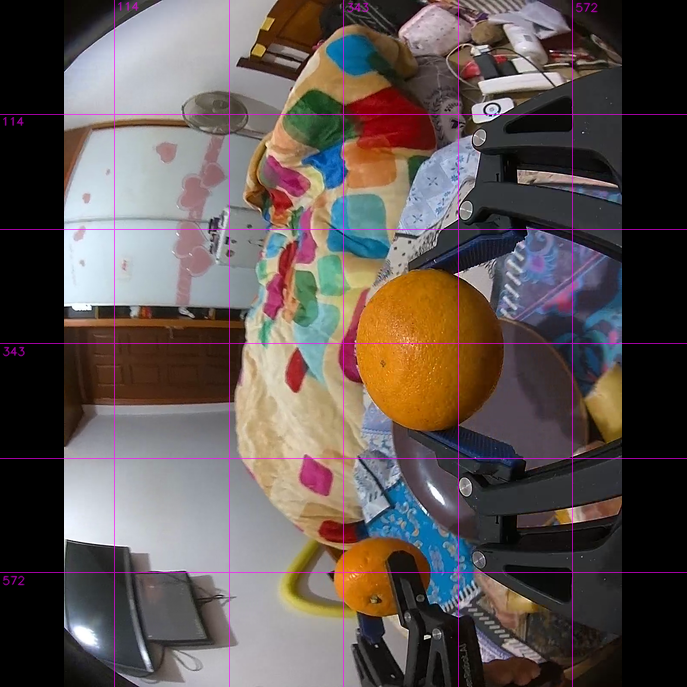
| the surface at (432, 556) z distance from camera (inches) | 9.1 |
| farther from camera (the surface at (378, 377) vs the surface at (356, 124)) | surface at (356, 124) |
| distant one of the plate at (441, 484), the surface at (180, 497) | surface at (180, 497) |
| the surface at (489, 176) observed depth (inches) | 2.4 |
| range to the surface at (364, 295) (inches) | 15.8 |
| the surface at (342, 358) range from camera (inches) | 15.7 |
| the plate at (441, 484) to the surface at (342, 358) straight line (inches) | 9.2 |
